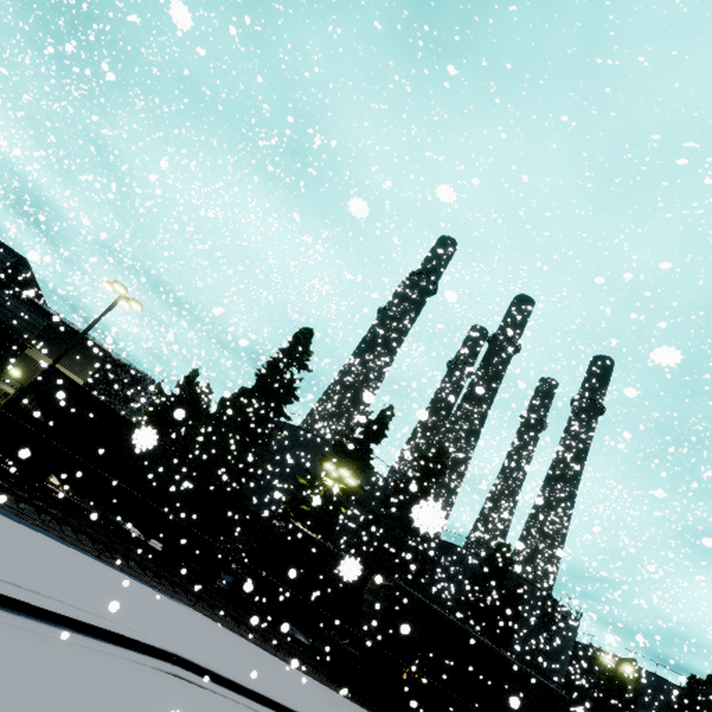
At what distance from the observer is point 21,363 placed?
990 inches

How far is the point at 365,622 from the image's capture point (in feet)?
67.9

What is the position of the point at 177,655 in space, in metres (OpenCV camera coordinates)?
(-3.81, 6.42, 9.05)

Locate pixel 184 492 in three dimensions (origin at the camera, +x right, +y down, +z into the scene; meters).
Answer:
(-8.20, 6.62, 20.62)

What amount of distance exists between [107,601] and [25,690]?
4906mm

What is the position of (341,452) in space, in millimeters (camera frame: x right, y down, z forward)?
(-1083, 6993, 31162)

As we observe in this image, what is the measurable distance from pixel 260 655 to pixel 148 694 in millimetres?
8635

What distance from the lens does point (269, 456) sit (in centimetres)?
3794

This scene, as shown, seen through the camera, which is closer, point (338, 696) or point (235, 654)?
point (235, 654)

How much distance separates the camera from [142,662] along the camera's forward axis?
26.3 feet

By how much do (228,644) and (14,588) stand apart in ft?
26.9

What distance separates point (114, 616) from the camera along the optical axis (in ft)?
29.0

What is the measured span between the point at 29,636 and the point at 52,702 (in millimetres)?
1760

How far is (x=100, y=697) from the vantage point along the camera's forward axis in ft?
19.8

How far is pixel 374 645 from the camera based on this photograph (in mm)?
18610

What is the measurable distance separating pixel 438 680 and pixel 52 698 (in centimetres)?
1954

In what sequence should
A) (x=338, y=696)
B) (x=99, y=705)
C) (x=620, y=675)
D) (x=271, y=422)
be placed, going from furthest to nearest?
(x=620, y=675), (x=271, y=422), (x=338, y=696), (x=99, y=705)

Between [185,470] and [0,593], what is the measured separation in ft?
44.2

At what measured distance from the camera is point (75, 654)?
6.82 m

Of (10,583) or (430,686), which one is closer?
(10,583)

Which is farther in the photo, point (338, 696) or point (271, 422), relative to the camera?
point (271, 422)

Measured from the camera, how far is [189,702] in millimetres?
7833

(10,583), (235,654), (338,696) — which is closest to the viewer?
(10,583)
